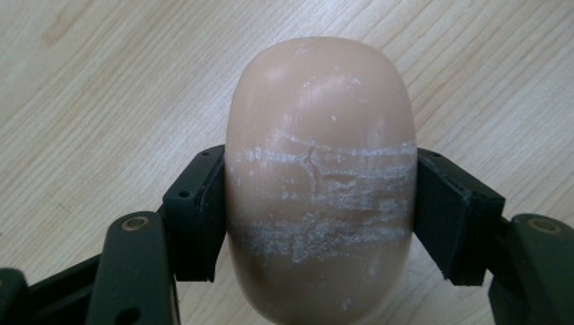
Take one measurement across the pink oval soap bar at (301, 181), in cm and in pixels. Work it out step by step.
Real size ≈ 5.0 cm
Opposite edges: (226, 181), (414, 181)
Apparent size = 414 - 226 = 188 px
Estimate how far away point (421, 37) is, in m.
0.128
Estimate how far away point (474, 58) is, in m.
0.128
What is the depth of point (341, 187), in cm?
7.1
